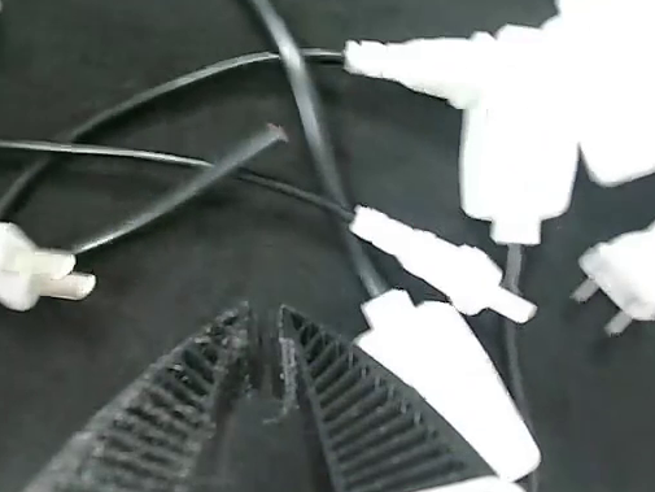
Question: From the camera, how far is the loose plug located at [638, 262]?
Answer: 0.176 m

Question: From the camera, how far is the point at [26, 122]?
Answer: 0.163 m

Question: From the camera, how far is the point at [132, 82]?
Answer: 0.169 m

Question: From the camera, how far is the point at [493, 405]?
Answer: 0.153 m

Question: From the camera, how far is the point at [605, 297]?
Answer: 0.187 m

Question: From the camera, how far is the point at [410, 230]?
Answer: 0.165 m

